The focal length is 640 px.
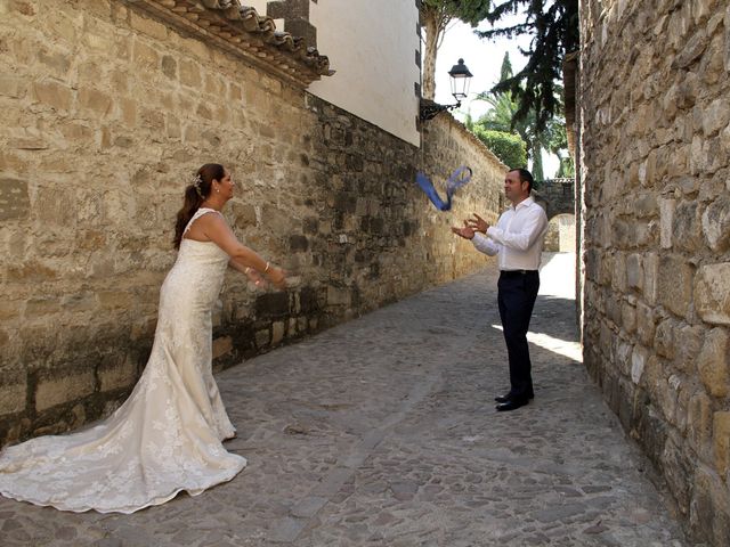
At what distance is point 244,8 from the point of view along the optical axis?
5160mm

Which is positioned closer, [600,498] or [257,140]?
[600,498]

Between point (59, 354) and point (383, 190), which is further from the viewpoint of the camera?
point (383, 190)

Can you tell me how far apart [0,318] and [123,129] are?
4.95 ft

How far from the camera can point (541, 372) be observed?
5.37 meters

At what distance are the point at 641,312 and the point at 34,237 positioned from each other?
325 centimetres

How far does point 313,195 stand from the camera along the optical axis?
713 centimetres

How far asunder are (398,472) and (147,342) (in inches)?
85.1

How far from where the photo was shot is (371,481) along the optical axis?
3.08 m

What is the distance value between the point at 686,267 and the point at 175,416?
2483 mm

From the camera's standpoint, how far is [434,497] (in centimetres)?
287

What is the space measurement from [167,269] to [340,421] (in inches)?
68.1

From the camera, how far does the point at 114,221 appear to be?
4168mm

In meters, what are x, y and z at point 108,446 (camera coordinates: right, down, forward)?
(-1.29, 0.87, 3.22)

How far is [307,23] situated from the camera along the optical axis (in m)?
7.12

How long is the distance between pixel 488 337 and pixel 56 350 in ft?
15.2

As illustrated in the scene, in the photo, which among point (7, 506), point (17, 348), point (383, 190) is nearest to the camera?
point (7, 506)

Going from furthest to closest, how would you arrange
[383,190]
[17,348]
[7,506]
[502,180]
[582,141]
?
[502,180] → [383,190] → [582,141] → [17,348] → [7,506]

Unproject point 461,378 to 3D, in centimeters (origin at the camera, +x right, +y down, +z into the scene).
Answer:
(79, 86, 522)

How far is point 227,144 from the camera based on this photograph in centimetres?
548

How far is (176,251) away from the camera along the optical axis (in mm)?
4707

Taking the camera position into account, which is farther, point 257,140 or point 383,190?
point 383,190

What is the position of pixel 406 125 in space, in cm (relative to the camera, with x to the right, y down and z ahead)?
(68, -242, 1048)
